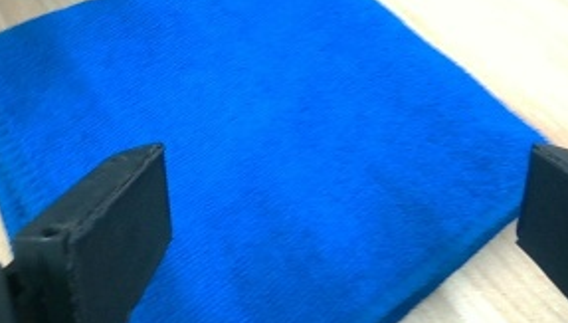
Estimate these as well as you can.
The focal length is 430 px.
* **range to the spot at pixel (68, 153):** 0.144 m
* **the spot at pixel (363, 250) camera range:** 0.125 m
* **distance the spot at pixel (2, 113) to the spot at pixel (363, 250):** 0.128 m
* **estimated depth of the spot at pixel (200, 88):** 0.155 m
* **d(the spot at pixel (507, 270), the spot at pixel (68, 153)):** 0.147 m
